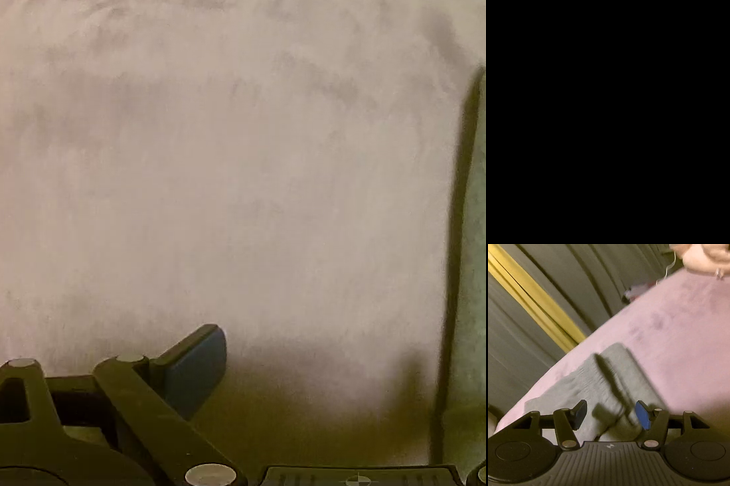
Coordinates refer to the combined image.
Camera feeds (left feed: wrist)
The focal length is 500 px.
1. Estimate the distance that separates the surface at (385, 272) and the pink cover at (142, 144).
Approximately 14 cm
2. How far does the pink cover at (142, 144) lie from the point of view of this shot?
Approximately 25 cm
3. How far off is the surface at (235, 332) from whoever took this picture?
Approximately 22 cm
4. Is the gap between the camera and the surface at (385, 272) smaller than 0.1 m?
No
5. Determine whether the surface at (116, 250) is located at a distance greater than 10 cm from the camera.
Yes
